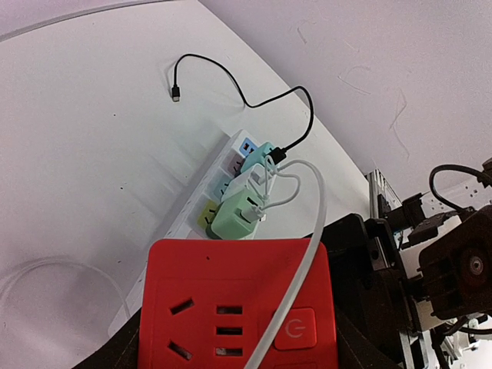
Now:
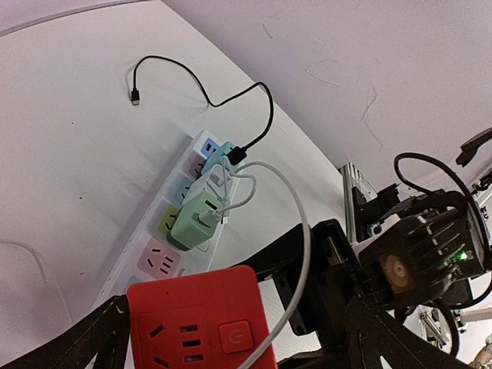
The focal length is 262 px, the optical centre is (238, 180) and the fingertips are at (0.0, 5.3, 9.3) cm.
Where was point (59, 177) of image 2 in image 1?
[100, 167]
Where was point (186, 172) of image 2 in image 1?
[225, 169]
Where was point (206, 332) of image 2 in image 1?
[253, 318]
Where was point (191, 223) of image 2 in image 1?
[233, 218]
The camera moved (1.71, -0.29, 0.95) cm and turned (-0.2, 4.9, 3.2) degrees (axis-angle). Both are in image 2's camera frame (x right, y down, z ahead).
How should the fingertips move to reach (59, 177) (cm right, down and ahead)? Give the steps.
Same point in image 1: (100, 167)
Lens distortion: too large to triangulate
Depth ≈ 21.3 cm
Right of the camera ≈ -17.3 cm
Down from the camera ≈ -0.2 cm
Offset = (right, down, depth) - fingertips = (-17.3, -0.2, 21.3) - (0.0, 5.3, 9.3) = (-17.3, -5.5, 12.0) cm
Between the fingers? no
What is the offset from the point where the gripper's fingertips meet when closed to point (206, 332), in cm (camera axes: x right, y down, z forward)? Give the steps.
Same point in image 1: (253, 318)
Lens distortion: too large to triangulate
Depth ≈ 9.1 cm
Right of the camera ≈ -1.3 cm
Down from the camera ≈ 6.0 cm
Offset = (right, down, depth) - fingertips = (-1.3, 6.0, 9.1) - (0.0, 5.3, 9.3) = (-1.3, 0.7, -0.2) cm
Between the fingers? yes
